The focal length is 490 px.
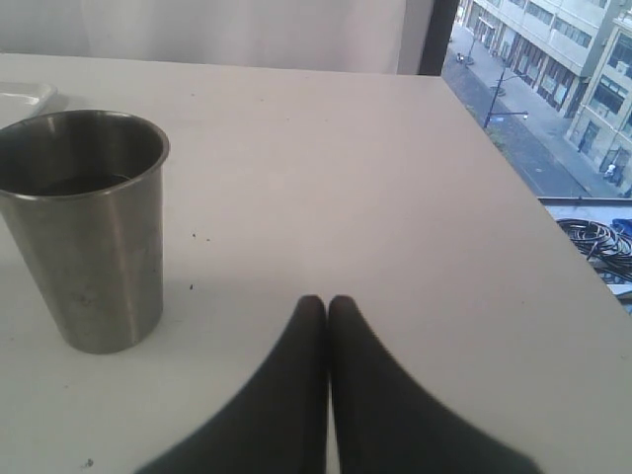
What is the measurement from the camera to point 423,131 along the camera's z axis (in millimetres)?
590

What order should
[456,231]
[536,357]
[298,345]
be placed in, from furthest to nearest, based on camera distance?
[456,231] > [536,357] > [298,345]

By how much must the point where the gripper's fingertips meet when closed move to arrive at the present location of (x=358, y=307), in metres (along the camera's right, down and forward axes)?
(0.030, 0.031, 0.225)

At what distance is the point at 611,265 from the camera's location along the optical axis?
46.04 inches

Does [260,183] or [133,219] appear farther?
[260,183]

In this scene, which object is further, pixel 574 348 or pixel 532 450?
pixel 574 348

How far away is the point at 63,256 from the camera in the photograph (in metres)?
0.247

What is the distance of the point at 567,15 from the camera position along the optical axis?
200.1 centimetres

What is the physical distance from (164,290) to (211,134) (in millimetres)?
245

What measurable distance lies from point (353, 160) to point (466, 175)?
0.393 ft

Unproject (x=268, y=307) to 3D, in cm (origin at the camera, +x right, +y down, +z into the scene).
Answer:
(-3.3, 6.4, 34.0)

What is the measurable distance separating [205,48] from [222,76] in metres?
0.159

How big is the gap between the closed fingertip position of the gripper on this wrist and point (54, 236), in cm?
17.4

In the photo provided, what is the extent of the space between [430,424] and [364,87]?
66.7 cm

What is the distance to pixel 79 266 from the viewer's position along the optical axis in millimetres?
253

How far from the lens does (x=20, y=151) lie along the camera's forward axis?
10.58 inches

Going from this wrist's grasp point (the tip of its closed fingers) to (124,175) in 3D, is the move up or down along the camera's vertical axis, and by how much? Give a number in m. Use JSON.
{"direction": "up", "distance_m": 0.059}

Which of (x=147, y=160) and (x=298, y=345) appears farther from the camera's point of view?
(x=147, y=160)

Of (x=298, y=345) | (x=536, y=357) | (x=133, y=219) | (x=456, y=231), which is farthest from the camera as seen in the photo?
(x=456, y=231)

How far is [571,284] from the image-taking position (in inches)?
15.15

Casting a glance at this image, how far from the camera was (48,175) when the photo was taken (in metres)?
0.287

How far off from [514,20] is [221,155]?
83.00 inches

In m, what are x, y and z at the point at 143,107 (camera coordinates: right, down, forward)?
(-0.206, -0.132, 0.590)

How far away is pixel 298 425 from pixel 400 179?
0.442 m

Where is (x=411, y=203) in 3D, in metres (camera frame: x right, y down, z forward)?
(0.091, -0.012, 0.460)

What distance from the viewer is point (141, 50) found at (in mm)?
803

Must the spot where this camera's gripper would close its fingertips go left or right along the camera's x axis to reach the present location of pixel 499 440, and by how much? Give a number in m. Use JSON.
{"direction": "right", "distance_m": 0.101}
